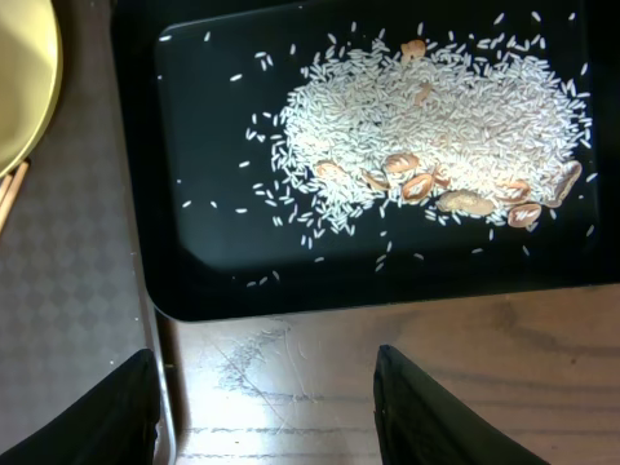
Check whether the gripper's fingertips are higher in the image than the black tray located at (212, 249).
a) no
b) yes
a)

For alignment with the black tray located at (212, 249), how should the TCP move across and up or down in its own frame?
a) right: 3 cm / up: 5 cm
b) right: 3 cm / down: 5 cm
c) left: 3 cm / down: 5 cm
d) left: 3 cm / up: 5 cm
c)

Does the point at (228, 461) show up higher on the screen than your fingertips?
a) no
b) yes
a)

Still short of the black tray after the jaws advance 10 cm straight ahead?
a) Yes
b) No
a)

